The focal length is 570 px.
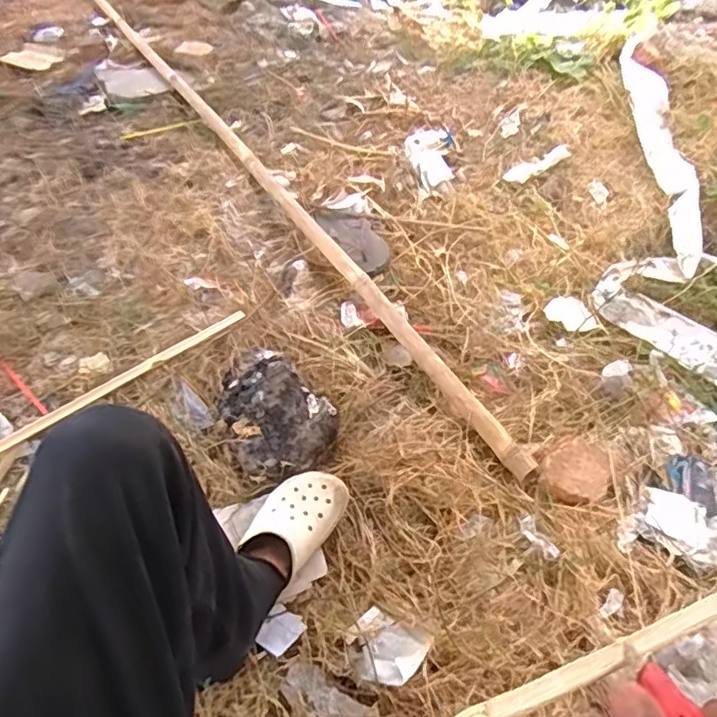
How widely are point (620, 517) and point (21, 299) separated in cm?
113.6

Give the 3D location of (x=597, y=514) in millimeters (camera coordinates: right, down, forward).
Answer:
(357, 233, 860)

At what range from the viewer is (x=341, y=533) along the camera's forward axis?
2.855 feet

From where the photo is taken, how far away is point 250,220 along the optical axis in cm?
132.7

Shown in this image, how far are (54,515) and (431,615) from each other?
532 millimetres

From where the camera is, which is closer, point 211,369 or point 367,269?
point 211,369

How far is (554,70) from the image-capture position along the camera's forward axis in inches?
68.15

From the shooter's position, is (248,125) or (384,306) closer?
(384,306)

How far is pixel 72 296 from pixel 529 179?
106.3cm

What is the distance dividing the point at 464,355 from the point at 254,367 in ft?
1.310

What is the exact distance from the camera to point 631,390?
1015mm

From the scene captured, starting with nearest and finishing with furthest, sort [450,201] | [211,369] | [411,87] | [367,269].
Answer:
[211,369]
[367,269]
[450,201]
[411,87]

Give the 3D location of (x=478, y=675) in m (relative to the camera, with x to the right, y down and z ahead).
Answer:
(0.152, 0.402, 0.728)

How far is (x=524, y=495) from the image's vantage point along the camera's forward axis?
0.878 meters

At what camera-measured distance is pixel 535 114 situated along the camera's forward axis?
157.3 centimetres

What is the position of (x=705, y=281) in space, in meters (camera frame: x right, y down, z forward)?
(0.736, -0.164, 1.221)

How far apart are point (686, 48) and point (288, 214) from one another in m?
1.173

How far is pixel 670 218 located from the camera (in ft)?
4.076

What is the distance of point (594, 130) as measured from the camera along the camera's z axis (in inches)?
58.43

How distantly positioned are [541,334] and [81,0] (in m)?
2.233

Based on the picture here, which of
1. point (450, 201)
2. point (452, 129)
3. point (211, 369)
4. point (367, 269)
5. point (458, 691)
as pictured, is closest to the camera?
point (458, 691)

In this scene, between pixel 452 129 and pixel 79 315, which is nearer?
pixel 79 315

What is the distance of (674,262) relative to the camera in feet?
3.970
